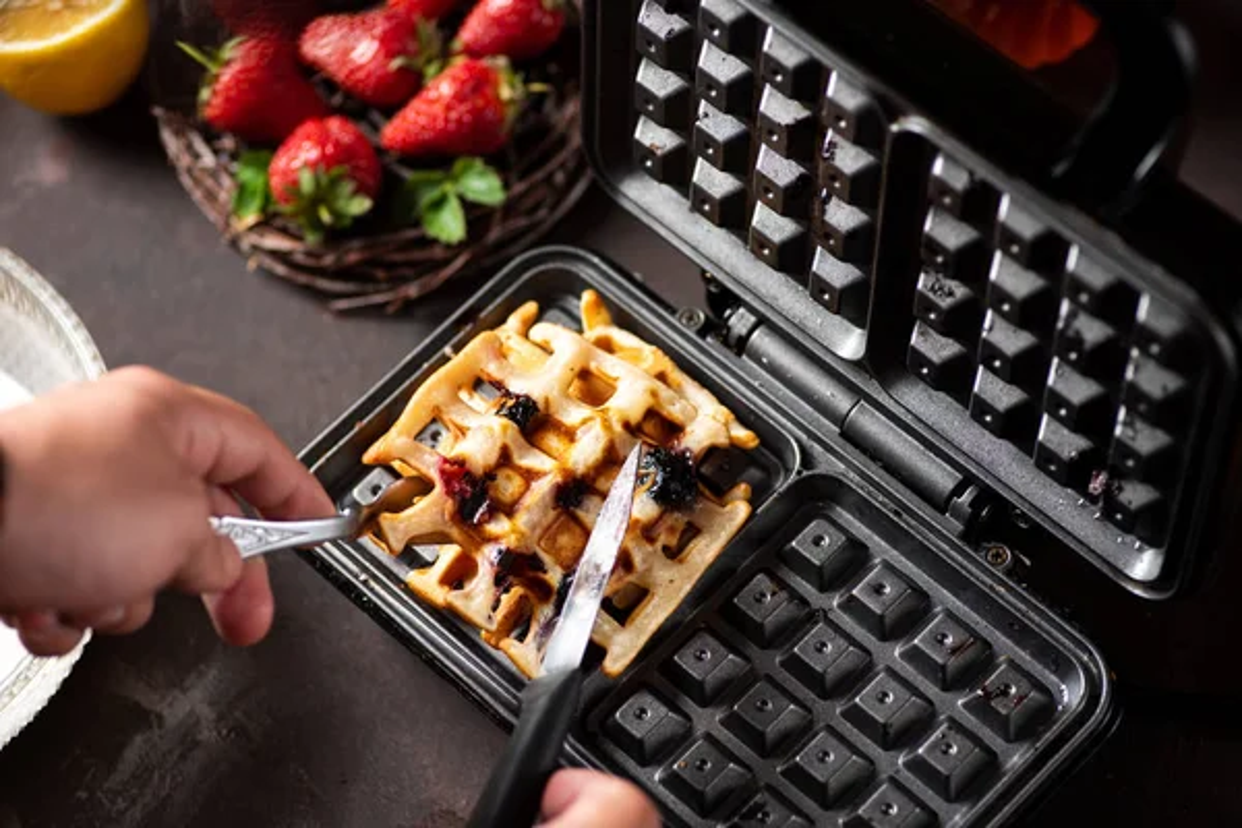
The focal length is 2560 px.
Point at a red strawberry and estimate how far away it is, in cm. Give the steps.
Location: (255, 90)
Endpoints: (181, 46), (328, 114)
Span in the image = √((328 − 181)² + (114 − 46)²) = 162 px
True span ≈ 5.3 cm
Depth = focal length × true span ÷ span in the image = 2560 × 5.3 ÷ 162 = 83.8 cm
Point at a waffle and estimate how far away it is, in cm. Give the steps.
Location: (559, 481)
Endpoints: (377, 518), (754, 444)
Span in the image = √((754 − 377)² + (518 − 444)²) = 384 px
True span ≈ 11.0 cm
Depth = focal length × true span ÷ span in the image = 2560 × 11.0 ÷ 384 = 73.3 cm
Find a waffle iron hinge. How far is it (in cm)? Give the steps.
Location: (858, 421)
Endpoints: (725, 315), (982, 520)
Span in the image = √((982 − 725)² + (520 − 315)²) = 329 px
True span ≈ 9.5 cm
Depth = focal length × true span ÷ span in the image = 2560 × 9.5 ÷ 329 = 73.9 cm
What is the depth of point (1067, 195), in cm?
62.5
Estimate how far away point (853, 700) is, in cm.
71.7
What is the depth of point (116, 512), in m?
0.61
